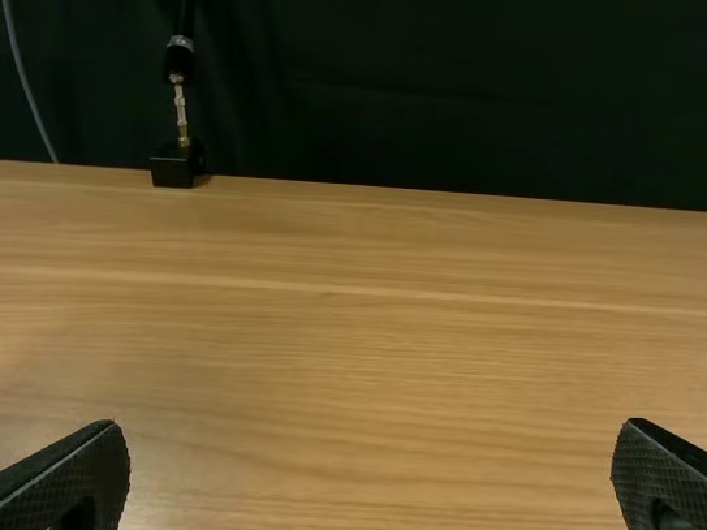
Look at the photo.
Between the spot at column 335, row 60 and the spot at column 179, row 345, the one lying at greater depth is the spot at column 335, row 60.
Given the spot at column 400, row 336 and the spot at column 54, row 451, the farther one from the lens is the spot at column 400, row 336.
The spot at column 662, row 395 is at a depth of 330 millimeters.
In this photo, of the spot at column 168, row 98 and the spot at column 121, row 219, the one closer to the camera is the spot at column 121, row 219.
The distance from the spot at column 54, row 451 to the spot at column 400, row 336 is 303 millimeters.
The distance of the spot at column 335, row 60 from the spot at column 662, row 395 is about 530 millimeters.
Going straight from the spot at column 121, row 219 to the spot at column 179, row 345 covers 219 millimeters.
